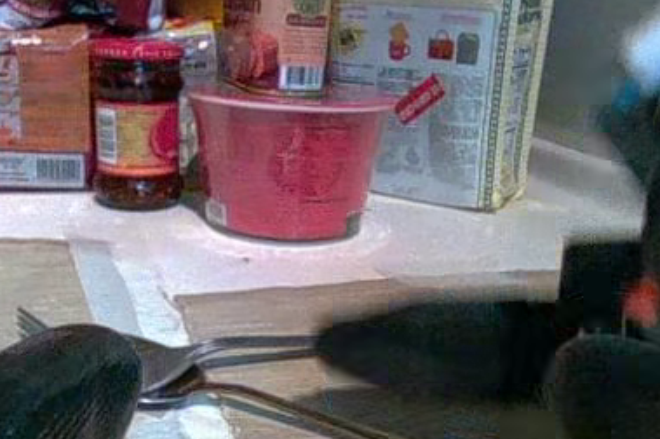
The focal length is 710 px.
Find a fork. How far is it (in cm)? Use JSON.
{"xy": [155, 368], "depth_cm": 26.3}
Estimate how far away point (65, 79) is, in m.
0.463
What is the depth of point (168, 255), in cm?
39.2
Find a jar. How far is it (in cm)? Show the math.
Location: (140, 82)
Edges: (137, 40), (137, 208)
Size in pixels = 208 − 40 = 168 px
Physical size ≈ 10.3 cm
Distance = focal length × physical size ÷ size in pixels = 710 × 10.3 ÷ 168 = 43.5 cm
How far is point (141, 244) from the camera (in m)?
0.406
